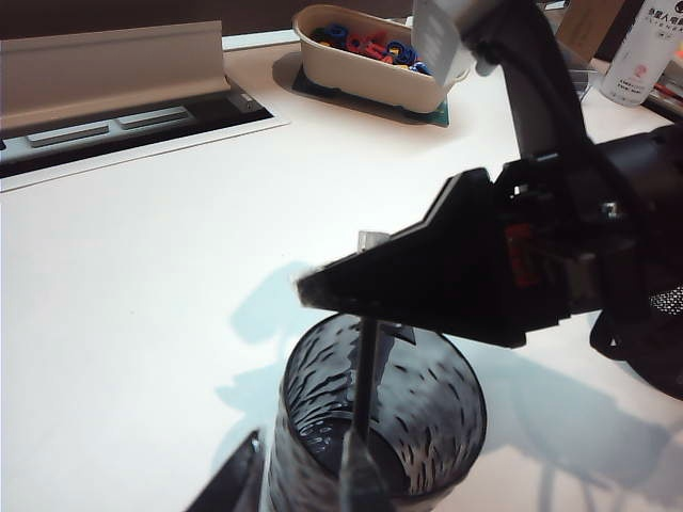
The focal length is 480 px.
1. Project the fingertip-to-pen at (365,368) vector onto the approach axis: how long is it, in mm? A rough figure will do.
81
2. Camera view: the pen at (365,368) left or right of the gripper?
right
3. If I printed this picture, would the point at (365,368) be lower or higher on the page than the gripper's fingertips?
higher
